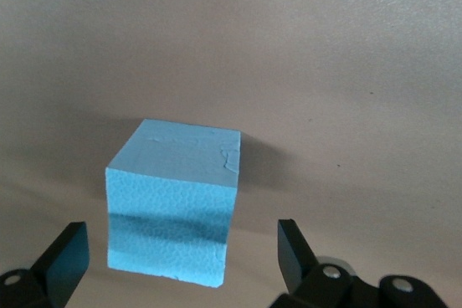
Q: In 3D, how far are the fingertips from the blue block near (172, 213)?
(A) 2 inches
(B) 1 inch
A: B
